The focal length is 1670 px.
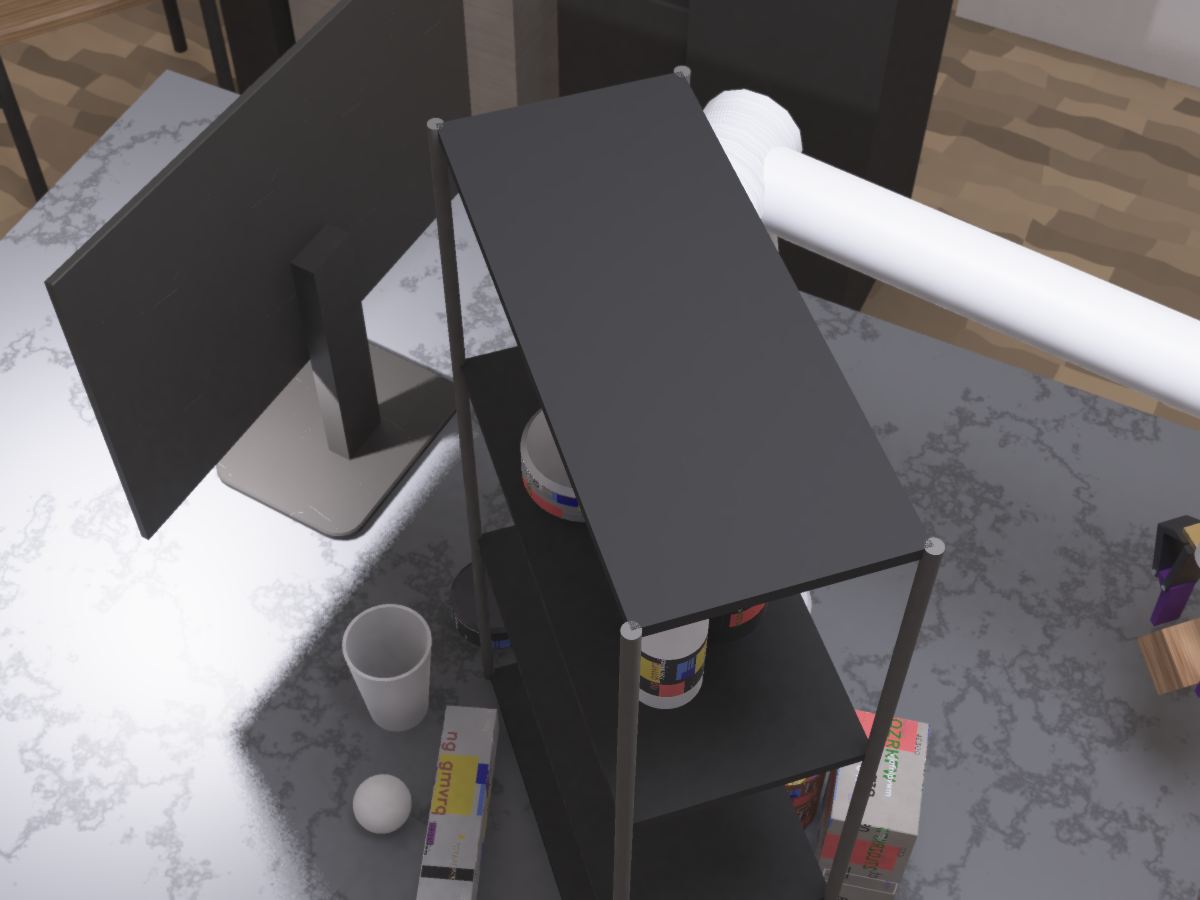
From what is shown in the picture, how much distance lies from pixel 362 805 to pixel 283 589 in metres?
0.263

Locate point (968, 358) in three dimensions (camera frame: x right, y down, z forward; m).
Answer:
(0.386, -0.096, 1.754)

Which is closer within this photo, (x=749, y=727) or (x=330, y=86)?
(x=749, y=727)

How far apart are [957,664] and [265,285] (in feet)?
2.322

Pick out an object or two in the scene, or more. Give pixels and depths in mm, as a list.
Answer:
- ball (382, 803): 1397 mm
- cup (388, 655): 1487 mm

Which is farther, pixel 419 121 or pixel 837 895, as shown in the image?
pixel 419 121

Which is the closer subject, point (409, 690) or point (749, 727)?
point (749, 727)

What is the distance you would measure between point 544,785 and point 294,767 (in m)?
0.221

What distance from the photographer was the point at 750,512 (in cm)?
82.6

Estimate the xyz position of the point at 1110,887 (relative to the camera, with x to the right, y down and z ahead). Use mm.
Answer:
(429, 367, 1405)

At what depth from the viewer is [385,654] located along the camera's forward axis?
58.46 inches

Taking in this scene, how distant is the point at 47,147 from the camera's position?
3296mm

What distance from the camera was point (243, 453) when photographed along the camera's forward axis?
5.454ft

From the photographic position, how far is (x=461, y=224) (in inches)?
73.55

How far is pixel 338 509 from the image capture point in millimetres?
1622

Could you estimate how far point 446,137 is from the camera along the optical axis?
0.987 meters

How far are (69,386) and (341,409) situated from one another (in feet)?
1.077

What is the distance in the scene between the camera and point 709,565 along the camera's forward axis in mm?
807
